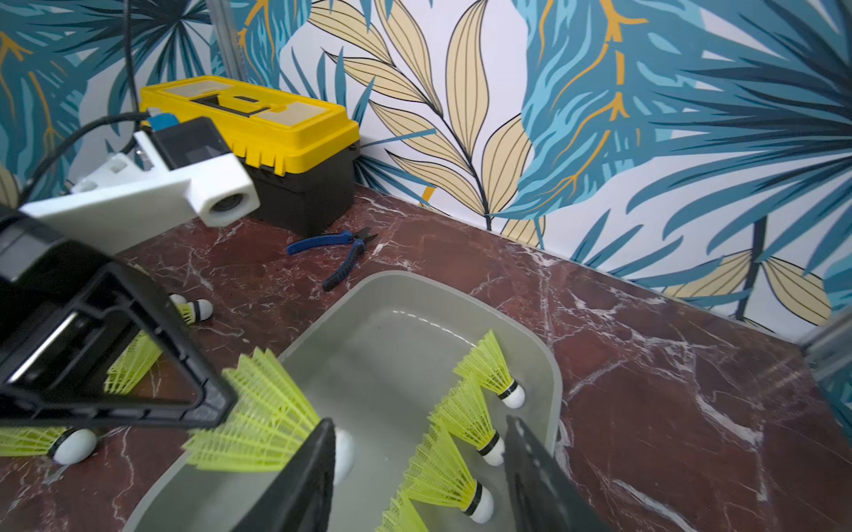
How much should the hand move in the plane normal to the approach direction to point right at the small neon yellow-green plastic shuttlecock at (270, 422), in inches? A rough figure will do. The gripper should go 3 in to the left and 2 in down.
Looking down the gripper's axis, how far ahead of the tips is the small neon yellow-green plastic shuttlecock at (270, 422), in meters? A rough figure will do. That'd be 0.04 m.
